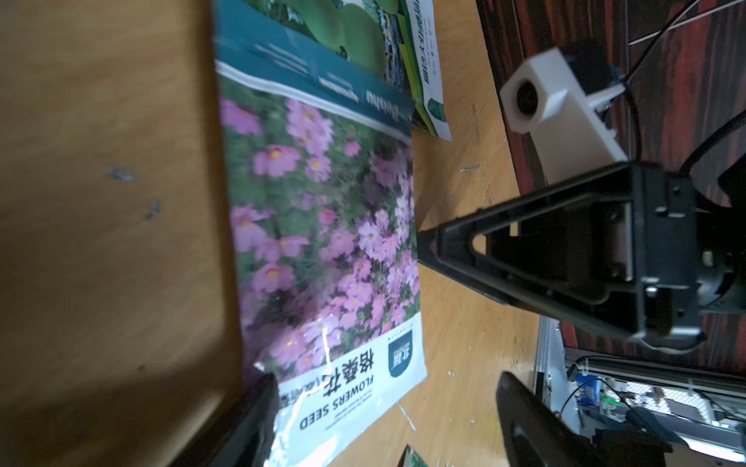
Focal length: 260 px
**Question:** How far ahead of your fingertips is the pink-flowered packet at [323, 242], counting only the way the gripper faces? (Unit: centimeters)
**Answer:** 3.9 cm.

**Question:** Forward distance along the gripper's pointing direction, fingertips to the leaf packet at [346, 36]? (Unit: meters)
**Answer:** 0.100 m.

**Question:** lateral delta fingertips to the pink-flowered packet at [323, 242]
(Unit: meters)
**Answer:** 0.026 m to the left.

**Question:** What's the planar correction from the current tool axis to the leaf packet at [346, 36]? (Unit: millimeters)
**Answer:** 18 mm to the left / 113 mm up.

